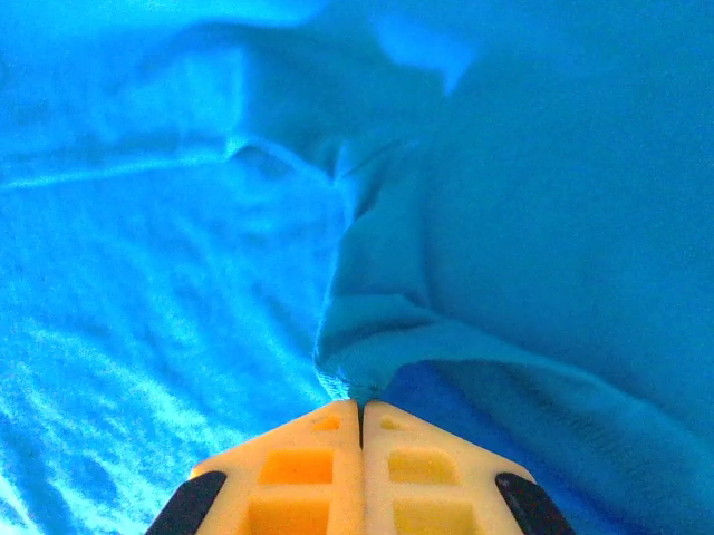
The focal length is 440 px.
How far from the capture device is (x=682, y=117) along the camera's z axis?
11.2 cm

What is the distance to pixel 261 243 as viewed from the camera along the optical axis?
154mm

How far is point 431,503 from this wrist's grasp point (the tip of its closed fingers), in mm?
36

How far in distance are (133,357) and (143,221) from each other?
0.058 metres

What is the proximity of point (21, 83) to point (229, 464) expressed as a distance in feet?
0.582

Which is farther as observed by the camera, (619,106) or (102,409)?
(102,409)

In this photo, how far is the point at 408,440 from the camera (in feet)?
0.241

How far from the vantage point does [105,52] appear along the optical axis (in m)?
0.153

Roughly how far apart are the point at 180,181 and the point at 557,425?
0.152m

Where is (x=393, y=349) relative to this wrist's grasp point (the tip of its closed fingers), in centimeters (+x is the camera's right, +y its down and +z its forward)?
(0.9, -1.1, 2.9)

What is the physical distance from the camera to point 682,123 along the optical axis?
0.112m

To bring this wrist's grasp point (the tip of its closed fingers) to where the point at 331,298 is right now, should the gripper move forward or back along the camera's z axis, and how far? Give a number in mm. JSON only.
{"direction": "forward", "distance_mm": 38}

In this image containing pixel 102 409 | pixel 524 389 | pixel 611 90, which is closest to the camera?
pixel 611 90

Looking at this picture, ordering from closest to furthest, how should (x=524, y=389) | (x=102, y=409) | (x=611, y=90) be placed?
(x=611, y=90)
(x=524, y=389)
(x=102, y=409)

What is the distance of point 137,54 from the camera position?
0.492ft

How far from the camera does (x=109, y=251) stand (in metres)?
0.173

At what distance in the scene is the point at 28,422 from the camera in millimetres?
208

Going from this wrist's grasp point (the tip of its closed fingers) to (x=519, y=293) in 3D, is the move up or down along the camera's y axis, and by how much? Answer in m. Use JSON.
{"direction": "up", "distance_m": 0.026}

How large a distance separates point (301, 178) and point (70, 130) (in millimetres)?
96

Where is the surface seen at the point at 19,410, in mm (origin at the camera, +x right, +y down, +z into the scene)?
(-160, 69, 207)

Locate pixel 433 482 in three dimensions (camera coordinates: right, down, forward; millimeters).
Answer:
(13, 36, 73)

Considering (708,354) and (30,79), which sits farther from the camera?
(30,79)

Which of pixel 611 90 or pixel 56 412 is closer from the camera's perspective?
pixel 611 90

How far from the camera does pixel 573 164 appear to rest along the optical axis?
121 millimetres

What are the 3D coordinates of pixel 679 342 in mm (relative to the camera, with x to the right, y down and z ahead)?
(92, 21, 122)

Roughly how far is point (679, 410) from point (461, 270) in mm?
74

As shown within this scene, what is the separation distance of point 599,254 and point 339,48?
9.7 cm
